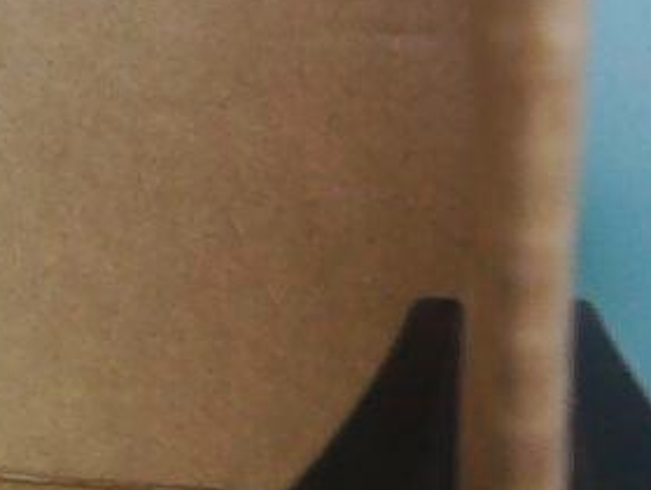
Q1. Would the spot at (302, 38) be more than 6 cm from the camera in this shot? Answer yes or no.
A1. yes

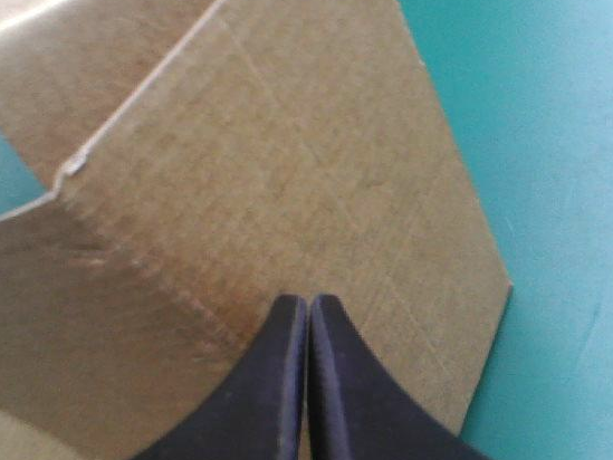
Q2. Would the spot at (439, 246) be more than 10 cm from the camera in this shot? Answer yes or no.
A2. yes

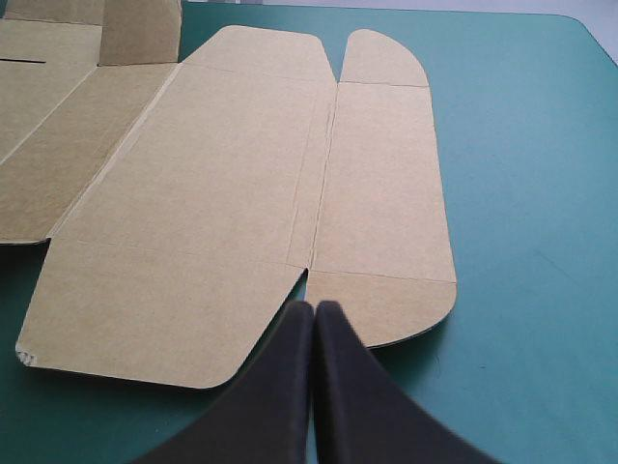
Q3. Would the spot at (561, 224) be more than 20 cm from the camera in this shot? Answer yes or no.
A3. yes

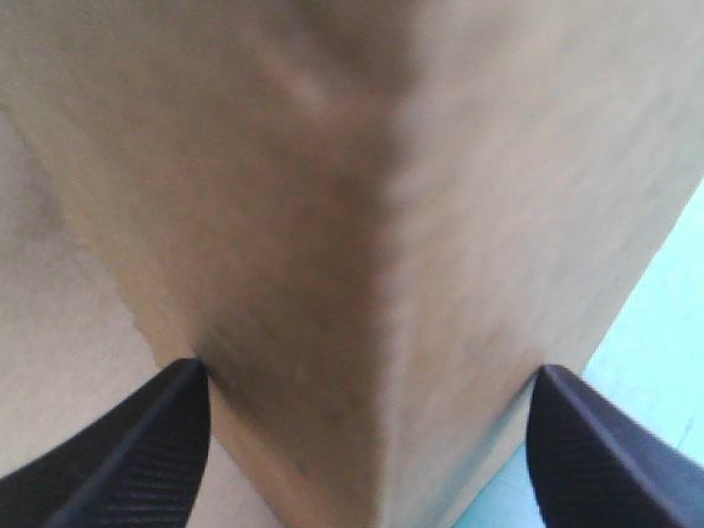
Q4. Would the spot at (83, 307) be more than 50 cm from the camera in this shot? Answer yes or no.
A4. no

